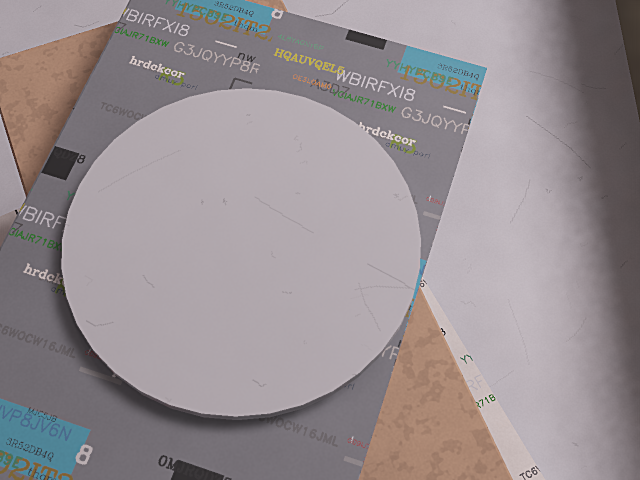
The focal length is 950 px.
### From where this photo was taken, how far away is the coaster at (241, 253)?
Roughly 27cm.

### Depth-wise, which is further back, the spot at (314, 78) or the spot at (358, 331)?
The spot at (314, 78).

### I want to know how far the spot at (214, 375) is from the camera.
Roughly 25cm.

